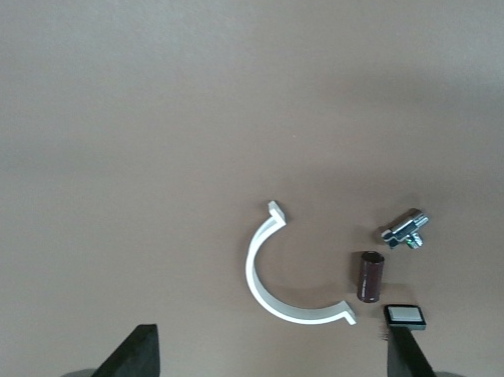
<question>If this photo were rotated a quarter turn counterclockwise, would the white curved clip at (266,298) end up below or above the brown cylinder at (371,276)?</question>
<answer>below</answer>
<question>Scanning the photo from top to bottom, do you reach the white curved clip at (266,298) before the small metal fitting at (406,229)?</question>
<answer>no</answer>
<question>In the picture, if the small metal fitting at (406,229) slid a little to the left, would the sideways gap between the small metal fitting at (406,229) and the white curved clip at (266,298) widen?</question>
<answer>no</answer>
